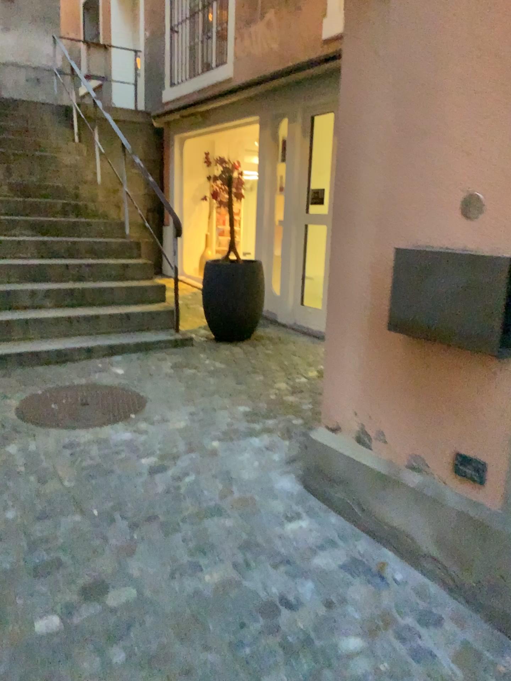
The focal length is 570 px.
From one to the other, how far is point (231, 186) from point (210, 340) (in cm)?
129

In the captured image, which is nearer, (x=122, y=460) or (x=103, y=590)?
(x=103, y=590)

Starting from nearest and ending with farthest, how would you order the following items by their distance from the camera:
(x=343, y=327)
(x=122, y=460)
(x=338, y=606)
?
(x=338, y=606)
(x=343, y=327)
(x=122, y=460)

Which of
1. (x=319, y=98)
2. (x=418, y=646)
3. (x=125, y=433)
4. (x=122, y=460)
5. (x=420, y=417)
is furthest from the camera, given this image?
(x=319, y=98)

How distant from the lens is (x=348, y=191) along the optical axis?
7.00ft

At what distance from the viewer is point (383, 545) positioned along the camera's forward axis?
6.82ft

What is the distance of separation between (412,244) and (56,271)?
12.4 feet

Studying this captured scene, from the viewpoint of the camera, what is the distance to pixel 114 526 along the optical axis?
215 centimetres

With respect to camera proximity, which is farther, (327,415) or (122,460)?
(122,460)

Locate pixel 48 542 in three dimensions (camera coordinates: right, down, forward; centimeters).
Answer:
(-74, 75, 204)

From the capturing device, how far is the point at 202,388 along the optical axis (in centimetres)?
370

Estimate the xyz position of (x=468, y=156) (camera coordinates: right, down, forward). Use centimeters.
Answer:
(65, -53, 171)

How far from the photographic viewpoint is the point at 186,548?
205 centimetres

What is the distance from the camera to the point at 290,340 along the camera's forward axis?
4934 mm

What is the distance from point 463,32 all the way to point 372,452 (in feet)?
4.74

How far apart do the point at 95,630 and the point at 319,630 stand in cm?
66

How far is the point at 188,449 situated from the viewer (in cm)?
282

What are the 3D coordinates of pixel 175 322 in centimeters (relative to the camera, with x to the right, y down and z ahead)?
(-68, -10, 488)

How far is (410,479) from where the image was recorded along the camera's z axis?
1.98m

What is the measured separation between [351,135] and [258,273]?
2726 mm

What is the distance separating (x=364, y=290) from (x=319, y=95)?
313cm

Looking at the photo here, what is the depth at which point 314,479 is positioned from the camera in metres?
2.47

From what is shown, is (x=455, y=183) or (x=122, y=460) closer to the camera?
(x=455, y=183)
